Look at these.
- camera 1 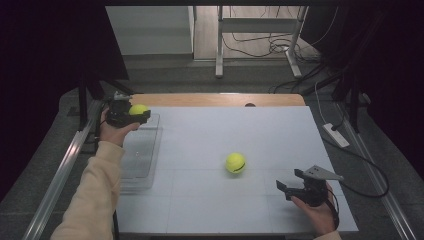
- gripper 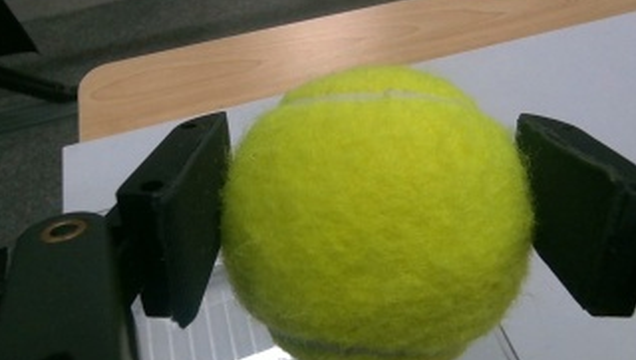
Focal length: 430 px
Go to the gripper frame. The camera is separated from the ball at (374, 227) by 81 mm.
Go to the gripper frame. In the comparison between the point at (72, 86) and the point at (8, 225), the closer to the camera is the point at (8, 225).
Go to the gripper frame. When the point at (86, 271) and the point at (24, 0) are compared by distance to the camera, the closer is the point at (86, 271).
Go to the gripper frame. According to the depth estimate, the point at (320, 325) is 85 mm from the camera.
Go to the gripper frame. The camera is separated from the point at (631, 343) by 217 mm.
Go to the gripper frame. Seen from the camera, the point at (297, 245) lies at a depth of 85 mm.
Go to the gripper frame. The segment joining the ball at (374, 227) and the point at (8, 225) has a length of 1199 mm.
